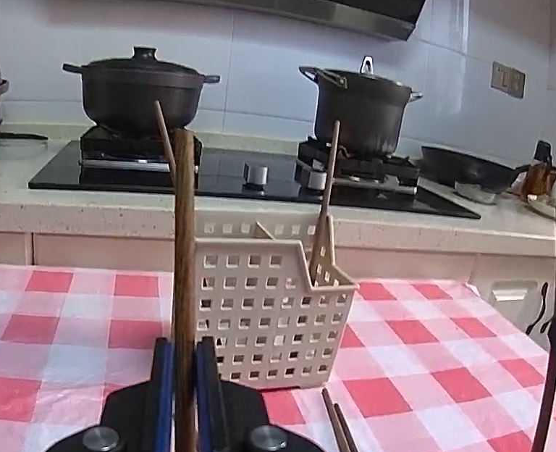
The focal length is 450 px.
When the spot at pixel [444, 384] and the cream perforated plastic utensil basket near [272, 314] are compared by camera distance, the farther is the spot at pixel [444, 384].
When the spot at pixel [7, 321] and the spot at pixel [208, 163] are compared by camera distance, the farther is the spot at pixel [208, 163].
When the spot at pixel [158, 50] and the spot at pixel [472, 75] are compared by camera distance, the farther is the spot at pixel [472, 75].
